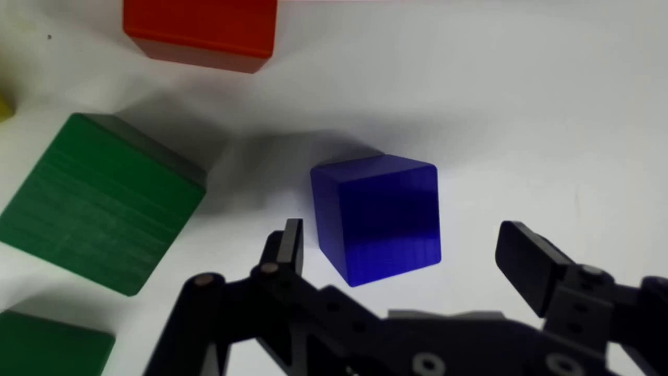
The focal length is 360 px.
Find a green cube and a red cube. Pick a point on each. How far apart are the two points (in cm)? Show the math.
Green cube: at (102, 203), depth: about 12.4 cm
Red cube: at (203, 26), depth: about 12.4 cm
Gap across the image: about 7.1 cm
Depth gap = 12.4 - 12.4 = 0.0 cm
Straight-line distance = sqrt(gap across the image^2 + depth gap^2) = sqrt(7.1^2 + 0.0^2) = 7.1 cm
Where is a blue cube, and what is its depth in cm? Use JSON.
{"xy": [388, 224], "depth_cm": 16.1}
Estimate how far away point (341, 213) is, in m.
0.15
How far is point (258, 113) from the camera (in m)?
0.18
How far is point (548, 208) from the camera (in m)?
0.26
